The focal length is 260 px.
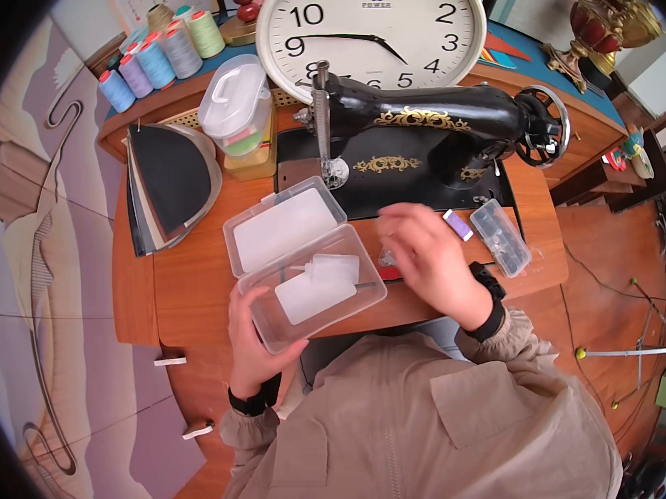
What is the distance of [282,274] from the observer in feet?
1.225

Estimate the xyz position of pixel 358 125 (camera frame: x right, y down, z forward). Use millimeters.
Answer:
(27, -144, 272)

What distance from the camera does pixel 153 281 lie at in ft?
1.211

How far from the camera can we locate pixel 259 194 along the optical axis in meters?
0.393

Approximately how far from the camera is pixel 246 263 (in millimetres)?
343

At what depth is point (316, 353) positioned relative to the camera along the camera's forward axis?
538 mm

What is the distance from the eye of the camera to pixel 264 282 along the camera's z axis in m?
0.369

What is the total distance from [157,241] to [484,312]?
448mm

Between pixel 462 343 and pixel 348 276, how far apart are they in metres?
0.190

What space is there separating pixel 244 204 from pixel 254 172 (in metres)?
0.054

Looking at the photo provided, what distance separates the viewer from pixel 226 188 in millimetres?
402

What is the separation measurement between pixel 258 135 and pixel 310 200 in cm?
13.1

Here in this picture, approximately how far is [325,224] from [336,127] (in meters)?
0.133

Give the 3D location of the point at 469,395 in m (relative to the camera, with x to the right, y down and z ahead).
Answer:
(0.123, 0.136, 0.184)

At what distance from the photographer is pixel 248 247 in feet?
1.166

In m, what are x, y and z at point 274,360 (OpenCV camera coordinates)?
(-0.075, 0.137, 0.294)

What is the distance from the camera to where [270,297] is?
36.4 cm

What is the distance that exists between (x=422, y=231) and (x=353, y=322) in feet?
0.578
